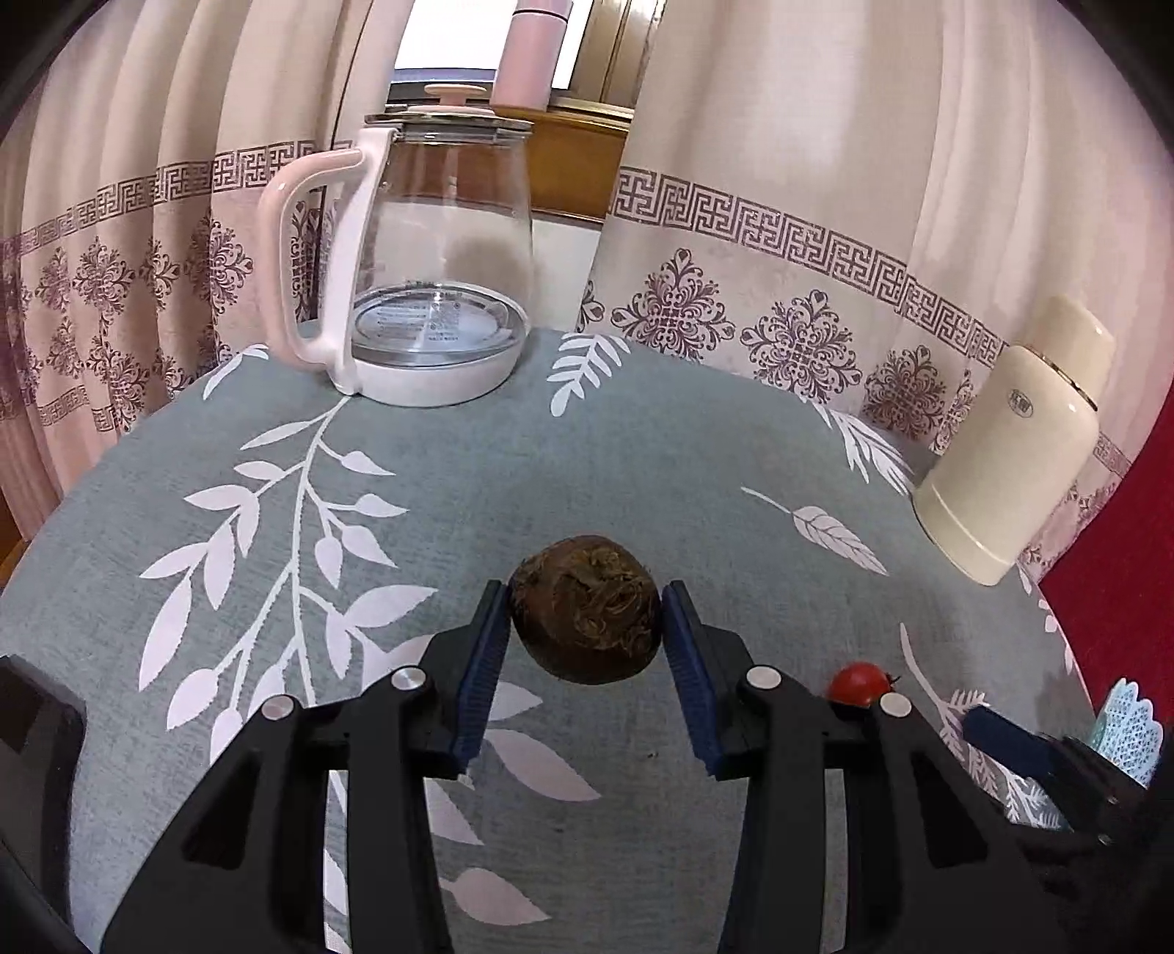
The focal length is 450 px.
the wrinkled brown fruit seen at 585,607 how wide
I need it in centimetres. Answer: 3.8 centimetres.
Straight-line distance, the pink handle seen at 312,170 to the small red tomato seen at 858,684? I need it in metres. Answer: 0.353 metres.
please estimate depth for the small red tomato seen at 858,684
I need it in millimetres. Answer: 155 millimetres.
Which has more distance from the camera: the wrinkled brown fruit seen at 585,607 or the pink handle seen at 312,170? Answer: The pink handle.
